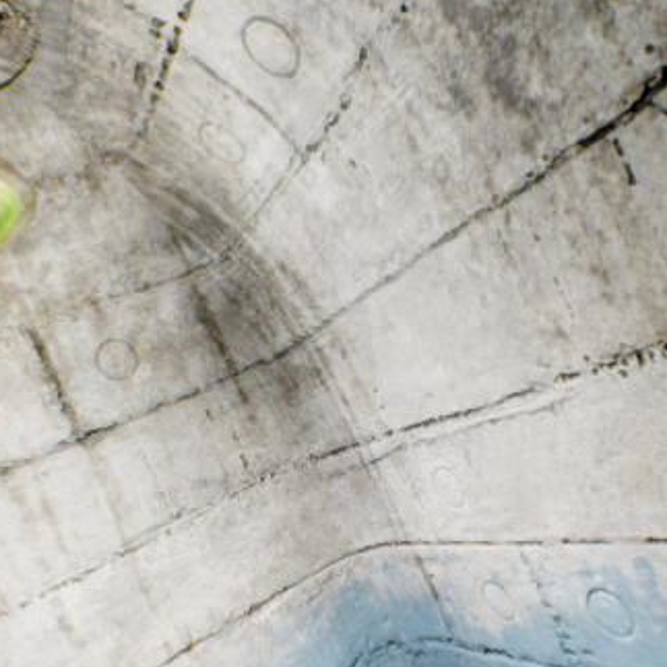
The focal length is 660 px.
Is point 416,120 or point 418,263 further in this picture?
point 418,263

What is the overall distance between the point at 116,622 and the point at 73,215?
3.55ft

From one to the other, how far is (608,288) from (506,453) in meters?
0.47

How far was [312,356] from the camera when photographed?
195 cm

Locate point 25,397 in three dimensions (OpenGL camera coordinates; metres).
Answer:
(-0.80, -0.18, -1.81)

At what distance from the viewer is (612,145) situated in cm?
97

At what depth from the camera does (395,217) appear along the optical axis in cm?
140

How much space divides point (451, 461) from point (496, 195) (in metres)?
0.67

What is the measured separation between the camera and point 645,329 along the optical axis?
40.1 inches

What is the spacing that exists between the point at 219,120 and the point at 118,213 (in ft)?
1.56

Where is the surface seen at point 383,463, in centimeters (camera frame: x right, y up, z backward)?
(14, -38, -184)

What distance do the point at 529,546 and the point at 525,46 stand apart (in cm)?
99

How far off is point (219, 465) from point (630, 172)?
144cm

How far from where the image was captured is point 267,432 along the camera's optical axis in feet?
6.84

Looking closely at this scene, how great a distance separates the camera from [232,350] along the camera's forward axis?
81.9 inches

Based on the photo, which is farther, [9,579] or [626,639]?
[9,579]

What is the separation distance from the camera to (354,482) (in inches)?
79.0

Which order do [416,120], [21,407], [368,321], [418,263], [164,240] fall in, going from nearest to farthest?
[416,120] < [418,263] < [368,321] < [21,407] < [164,240]

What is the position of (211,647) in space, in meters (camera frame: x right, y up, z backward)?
(-0.35, -0.92, -1.83)

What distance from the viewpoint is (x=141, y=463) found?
191 cm

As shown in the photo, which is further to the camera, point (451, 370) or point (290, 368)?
point (290, 368)

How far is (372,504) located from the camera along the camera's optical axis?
1.97 meters

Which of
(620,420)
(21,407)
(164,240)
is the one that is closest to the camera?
(620,420)
